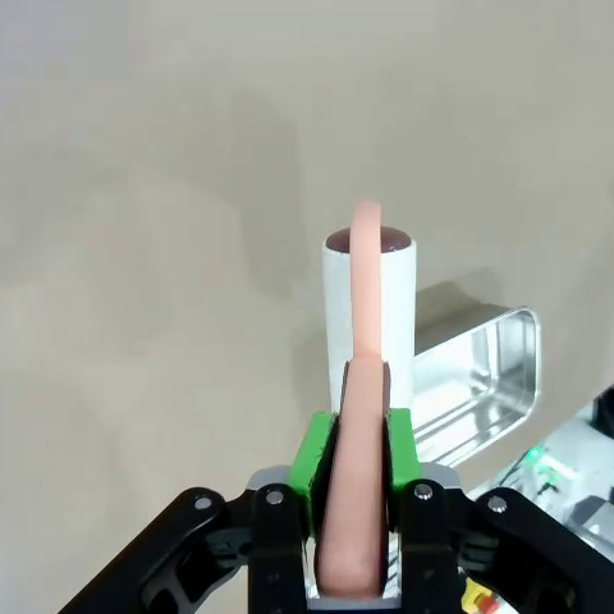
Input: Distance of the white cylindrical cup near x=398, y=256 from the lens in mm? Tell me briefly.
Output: The z-distance from the camera to the white cylindrical cup near x=398, y=256 is 205mm.
